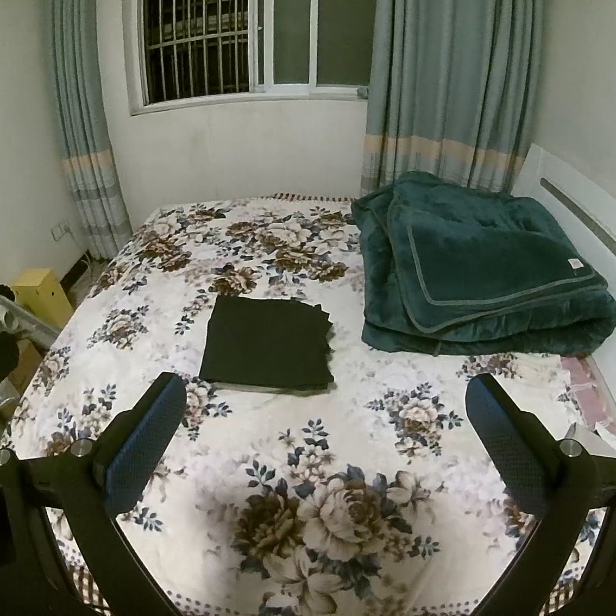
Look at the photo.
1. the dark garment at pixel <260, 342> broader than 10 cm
yes
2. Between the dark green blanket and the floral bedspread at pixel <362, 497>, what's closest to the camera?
the floral bedspread
